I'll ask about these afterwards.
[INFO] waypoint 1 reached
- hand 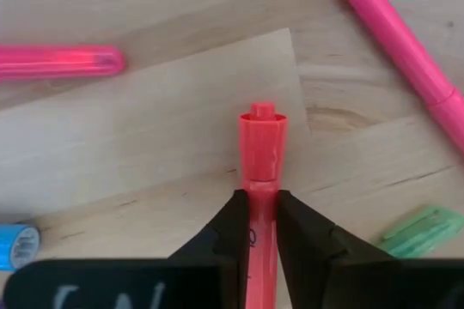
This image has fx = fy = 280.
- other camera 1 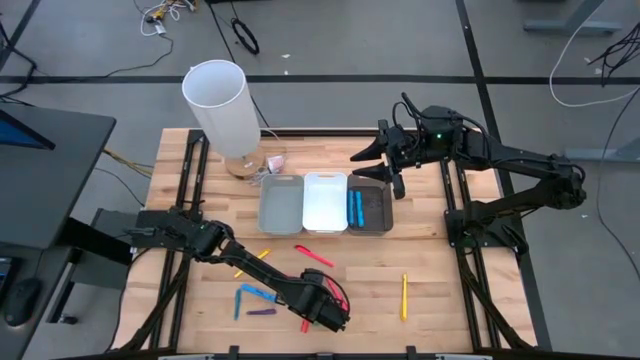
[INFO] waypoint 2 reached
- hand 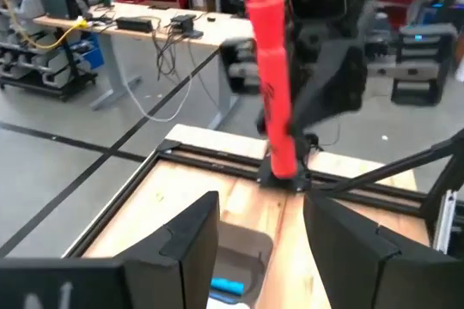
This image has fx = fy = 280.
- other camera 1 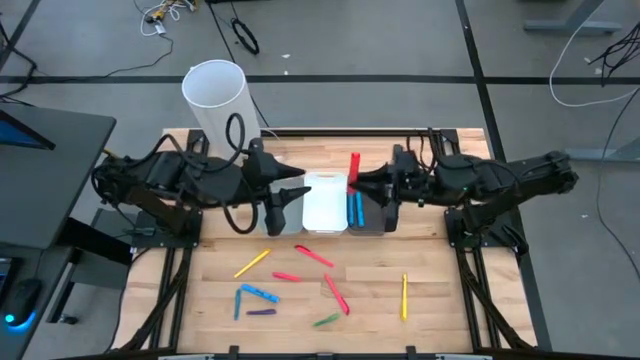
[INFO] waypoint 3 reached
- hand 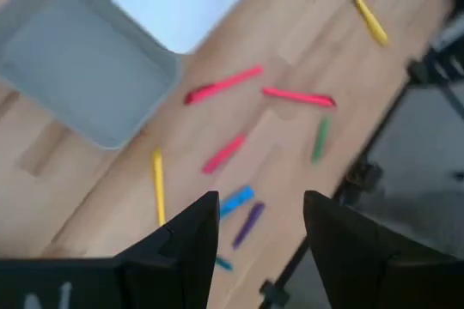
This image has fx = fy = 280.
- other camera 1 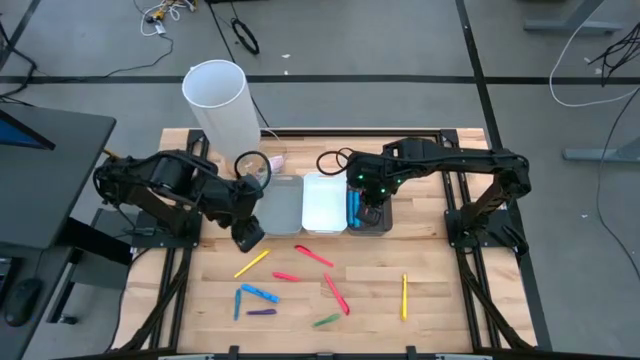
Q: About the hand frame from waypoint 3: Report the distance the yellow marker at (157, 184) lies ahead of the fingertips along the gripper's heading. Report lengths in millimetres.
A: ~270 mm
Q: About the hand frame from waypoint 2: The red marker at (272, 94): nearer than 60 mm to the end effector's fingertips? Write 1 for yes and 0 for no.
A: 0
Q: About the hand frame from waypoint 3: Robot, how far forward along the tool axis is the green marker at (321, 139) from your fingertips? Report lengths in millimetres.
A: ~375 mm
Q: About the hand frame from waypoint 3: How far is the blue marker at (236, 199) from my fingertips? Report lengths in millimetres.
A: ~329 mm
